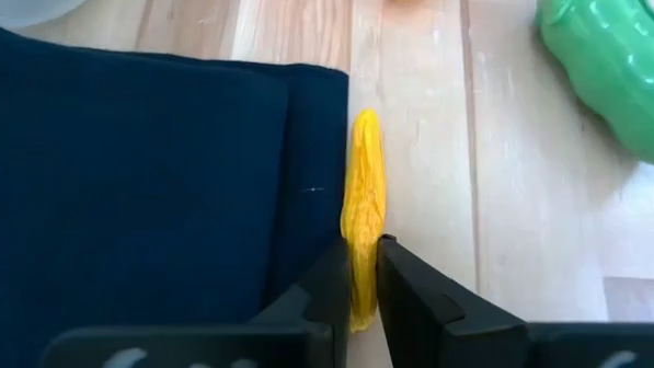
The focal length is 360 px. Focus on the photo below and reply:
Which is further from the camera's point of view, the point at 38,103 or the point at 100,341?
the point at 38,103

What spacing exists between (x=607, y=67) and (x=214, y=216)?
136 mm

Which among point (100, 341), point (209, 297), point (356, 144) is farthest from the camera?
point (356, 144)

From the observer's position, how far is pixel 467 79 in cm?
13.5

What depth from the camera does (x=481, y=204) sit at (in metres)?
0.120

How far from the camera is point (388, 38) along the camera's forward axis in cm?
13.8

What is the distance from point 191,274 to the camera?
0.321 feet

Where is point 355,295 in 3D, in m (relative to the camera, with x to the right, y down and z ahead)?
(0.008, 0.032, 0.101)

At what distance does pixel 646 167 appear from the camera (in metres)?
0.129

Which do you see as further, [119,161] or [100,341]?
[119,161]

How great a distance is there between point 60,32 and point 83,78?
0.109 feet

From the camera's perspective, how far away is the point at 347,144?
122mm

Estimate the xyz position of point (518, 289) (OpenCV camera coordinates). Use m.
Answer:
(0.061, 0.034, 0.112)

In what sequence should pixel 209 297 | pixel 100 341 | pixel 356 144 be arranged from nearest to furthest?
pixel 100 341 < pixel 209 297 < pixel 356 144

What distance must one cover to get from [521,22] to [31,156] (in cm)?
18.0

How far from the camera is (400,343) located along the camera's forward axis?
80 millimetres

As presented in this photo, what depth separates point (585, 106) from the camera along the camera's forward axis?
0.134m

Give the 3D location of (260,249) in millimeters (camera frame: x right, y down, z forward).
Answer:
(-19, 19, 102)

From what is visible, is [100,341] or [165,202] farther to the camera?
[165,202]

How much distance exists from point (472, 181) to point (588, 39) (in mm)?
62

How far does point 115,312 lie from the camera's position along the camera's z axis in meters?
0.093

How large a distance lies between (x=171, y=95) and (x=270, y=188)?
4.4 centimetres

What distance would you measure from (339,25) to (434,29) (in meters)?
0.038
